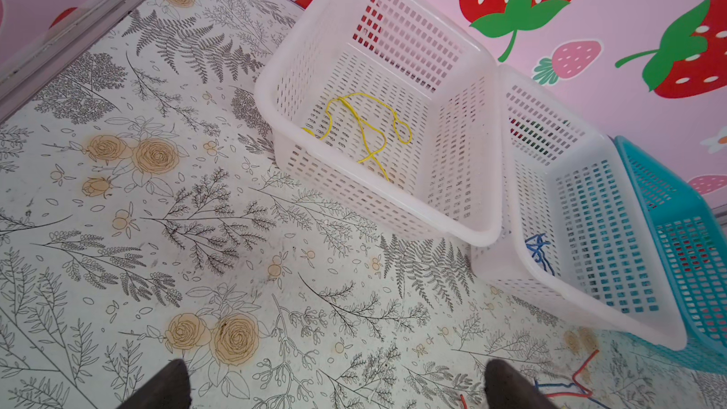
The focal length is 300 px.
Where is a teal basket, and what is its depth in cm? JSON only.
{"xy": [684, 237], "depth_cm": 60.4}
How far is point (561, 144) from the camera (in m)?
0.553
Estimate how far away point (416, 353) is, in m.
0.323
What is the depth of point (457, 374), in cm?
33.2
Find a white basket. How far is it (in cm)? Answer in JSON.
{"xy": [372, 41], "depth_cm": 49.4}
